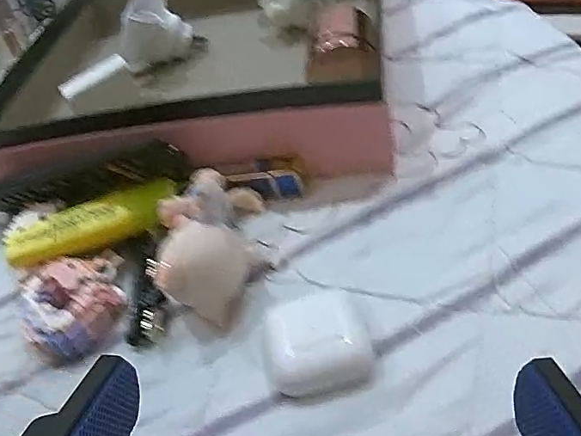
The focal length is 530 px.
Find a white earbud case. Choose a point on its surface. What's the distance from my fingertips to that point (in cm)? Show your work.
Where the fingertips would meet: pixel (327, 369), depth ~ 12.9 cm
White earbud case: pixel (318, 344), depth ~ 20.5 cm
Ahead = object depth - fingertip depth = 20.5 - 12.9 = 7.6 cm
Right of the fingertips ~ -0.3 cm
Down from the fingertips ~ 1.1 cm
Distance = sqrt(ahead**2 + right**2 + down**2) = sqrt(7.6**2 + (-0.3)**2 + 1.1**2) = 7.7 cm
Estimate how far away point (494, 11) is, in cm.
38.5
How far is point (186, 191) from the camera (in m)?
0.276
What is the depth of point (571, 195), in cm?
25.4
